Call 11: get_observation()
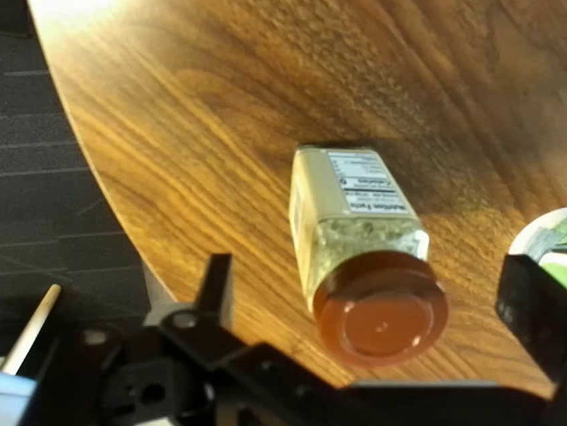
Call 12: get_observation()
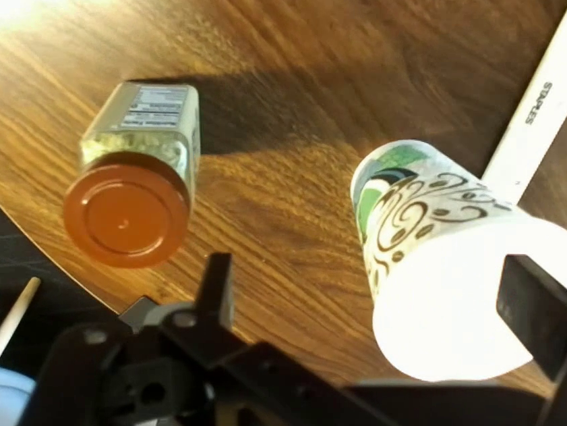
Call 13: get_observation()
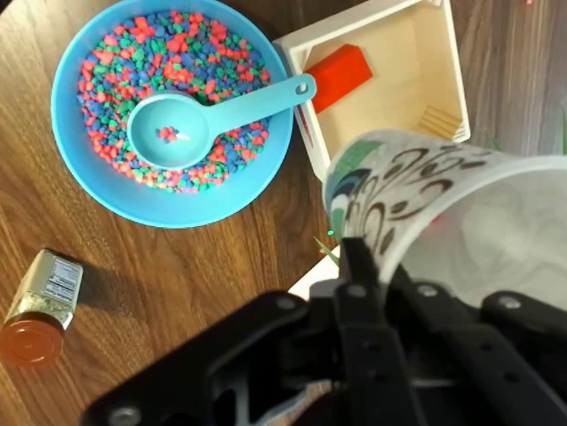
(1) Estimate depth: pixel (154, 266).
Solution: 0.484 meters
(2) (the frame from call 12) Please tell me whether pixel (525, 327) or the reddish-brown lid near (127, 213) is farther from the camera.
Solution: the reddish-brown lid near (127, 213)
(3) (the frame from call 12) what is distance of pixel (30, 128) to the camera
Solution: 0.263 meters
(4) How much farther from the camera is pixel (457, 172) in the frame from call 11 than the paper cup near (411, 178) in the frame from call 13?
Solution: 0.099 meters
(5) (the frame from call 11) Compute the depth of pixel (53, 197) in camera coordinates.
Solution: 1.438 meters
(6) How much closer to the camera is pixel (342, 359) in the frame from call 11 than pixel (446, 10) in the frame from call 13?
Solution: 0.221 meters
